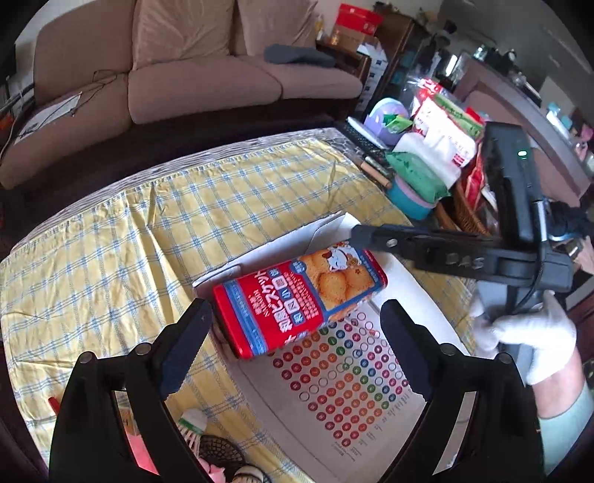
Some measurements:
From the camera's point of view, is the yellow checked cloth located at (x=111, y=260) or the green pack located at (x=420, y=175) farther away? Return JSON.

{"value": "green pack"}

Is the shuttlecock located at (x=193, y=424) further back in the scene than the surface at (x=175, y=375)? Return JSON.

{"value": true}

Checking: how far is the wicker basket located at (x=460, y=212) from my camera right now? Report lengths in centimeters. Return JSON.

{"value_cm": 43.0}

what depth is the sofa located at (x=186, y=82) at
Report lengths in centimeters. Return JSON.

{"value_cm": 62.9}

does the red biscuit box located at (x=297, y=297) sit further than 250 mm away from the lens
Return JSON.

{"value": false}

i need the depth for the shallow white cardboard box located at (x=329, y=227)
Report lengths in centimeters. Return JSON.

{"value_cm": 25.6}

